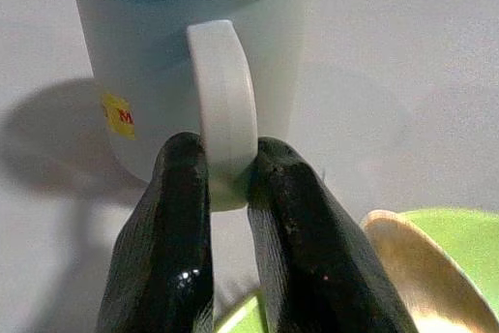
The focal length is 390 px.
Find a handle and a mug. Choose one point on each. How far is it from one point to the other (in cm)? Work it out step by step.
Handle: at (222, 78), depth ≈ 8.9 cm
Mug: at (190, 3), depth ≈ 10.3 cm
Difference in the image plane ≈ 2.3 cm
Depth difference = 10.3 − 8.9 = 1.4 cm
Distance = √(difference in the image plane² + depth difference²) = √(2.3² + 1.4²) = 2.7 cm
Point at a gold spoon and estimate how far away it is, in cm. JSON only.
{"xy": [457, 323], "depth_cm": 11.6}
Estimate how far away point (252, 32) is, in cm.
11.4
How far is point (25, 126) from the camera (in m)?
0.185
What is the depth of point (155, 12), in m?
0.107
